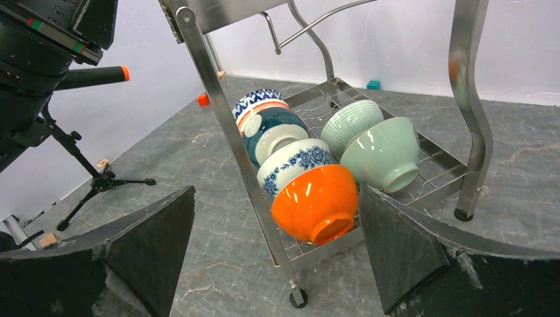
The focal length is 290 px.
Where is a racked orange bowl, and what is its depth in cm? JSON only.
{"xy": [314, 211], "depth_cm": 32.2}
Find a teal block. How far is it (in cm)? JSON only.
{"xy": [374, 85], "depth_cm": 71.3}
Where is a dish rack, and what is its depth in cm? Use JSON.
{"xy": [214, 14], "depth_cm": 15.3}
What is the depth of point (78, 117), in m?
0.739
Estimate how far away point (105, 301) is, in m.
0.072
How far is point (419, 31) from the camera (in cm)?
59.7
